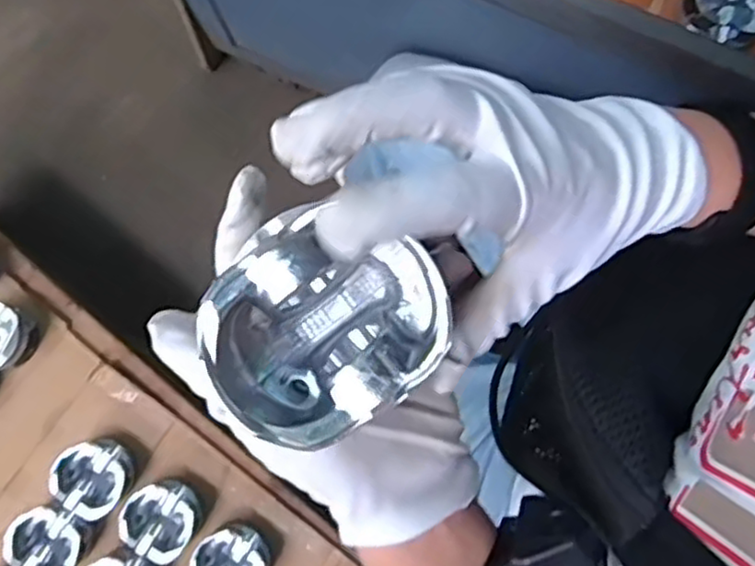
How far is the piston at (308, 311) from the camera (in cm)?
25.8
